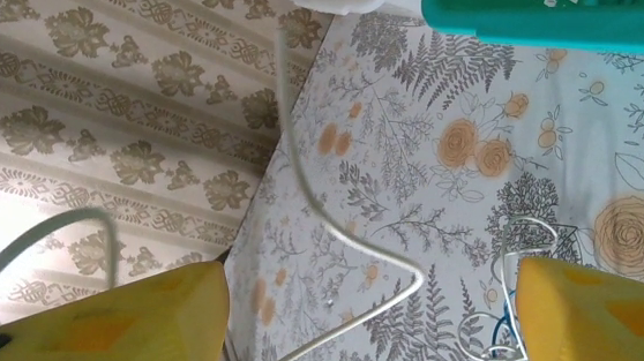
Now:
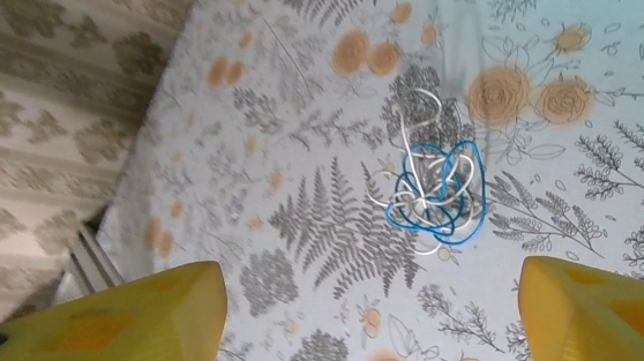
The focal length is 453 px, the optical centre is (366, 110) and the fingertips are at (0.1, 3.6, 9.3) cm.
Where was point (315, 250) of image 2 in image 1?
out of view
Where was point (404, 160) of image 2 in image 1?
[506, 301]
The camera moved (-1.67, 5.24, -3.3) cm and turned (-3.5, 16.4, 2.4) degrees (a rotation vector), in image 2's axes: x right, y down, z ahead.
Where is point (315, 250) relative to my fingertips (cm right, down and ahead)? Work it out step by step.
Same point in image 1: out of view, so can't triangulate
Depth by eye ≈ 34.6 cm
Right of the camera = (x − centre x) × depth ÷ focal length = (315 − 366) × 34.6 ÷ 453 = -3.9 cm
Down from the camera = (y − centre y) × depth ÷ focal length = (250 − 110) × 34.6 ÷ 453 = 10.7 cm
From the fingertips = (right, down, depth) − fingertips = (-3.9, 10.7, 34.6) − (0.1, 3.6, 9.3) = (-4.0, 7.1, 25.3) cm
Between the fingers? no
